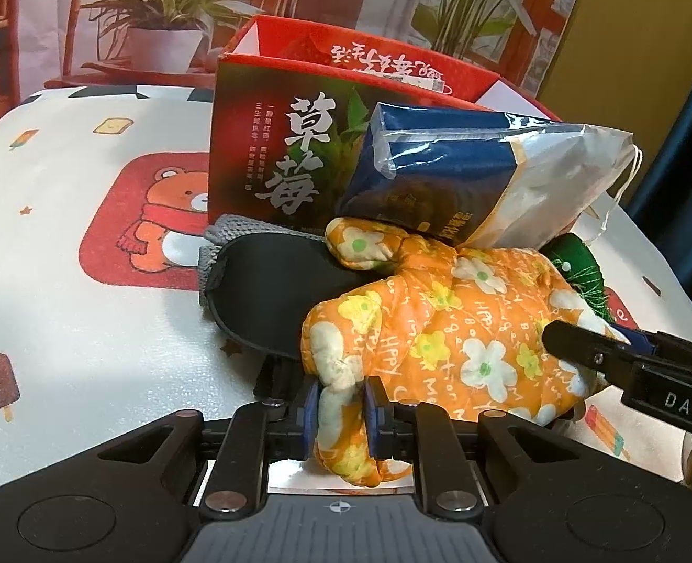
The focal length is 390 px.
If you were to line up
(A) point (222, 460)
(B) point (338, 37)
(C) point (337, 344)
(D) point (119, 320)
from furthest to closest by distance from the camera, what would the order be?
(B) point (338, 37)
(D) point (119, 320)
(C) point (337, 344)
(A) point (222, 460)

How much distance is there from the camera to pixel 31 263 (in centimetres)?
20.0

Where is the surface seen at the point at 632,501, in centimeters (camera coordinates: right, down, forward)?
(5.1, 3.9, 4.7)

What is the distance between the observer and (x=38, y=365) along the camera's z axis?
158 millimetres

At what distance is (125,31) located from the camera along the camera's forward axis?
486mm

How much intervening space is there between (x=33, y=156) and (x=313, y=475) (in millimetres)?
384

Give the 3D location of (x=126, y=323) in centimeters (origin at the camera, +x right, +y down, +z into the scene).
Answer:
(-12.2, 2.3, 19.4)

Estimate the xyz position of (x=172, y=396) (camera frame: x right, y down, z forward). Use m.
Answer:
(-0.085, 0.056, 0.173)

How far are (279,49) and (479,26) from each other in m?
0.42

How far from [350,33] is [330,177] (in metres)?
0.23

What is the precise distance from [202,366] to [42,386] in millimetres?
92

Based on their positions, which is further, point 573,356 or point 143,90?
point 143,90

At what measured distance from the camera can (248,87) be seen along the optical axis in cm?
19.3

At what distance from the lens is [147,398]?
0.17 meters

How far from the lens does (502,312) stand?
0.622ft

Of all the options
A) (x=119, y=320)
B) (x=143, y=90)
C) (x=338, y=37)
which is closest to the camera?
(x=119, y=320)

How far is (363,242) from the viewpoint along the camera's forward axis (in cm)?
20.5

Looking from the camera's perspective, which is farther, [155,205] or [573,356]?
[155,205]

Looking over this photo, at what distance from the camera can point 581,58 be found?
0.57m

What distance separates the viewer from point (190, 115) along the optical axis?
1.299 feet

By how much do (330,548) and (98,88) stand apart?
0.62 m

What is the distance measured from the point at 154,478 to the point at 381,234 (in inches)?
6.60

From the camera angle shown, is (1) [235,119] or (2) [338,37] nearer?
(1) [235,119]
